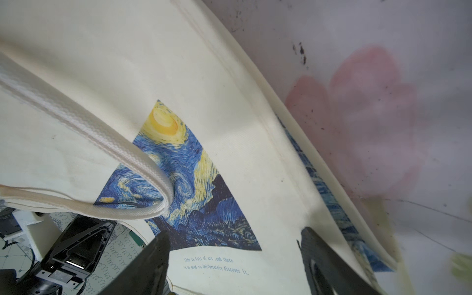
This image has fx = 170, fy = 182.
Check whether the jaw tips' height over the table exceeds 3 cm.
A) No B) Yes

B

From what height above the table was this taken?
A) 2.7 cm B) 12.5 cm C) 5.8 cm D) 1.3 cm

B

